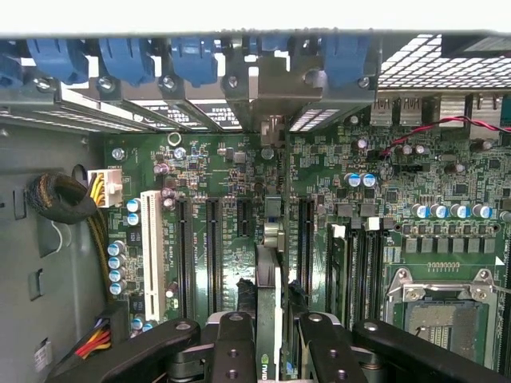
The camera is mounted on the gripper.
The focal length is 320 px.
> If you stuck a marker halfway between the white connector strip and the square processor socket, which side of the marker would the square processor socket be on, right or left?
right
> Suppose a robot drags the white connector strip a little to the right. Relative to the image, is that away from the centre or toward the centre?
toward the centre
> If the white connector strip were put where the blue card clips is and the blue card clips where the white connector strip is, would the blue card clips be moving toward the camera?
no
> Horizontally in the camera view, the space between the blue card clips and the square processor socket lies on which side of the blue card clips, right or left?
right
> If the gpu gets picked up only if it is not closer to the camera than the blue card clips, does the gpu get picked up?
yes
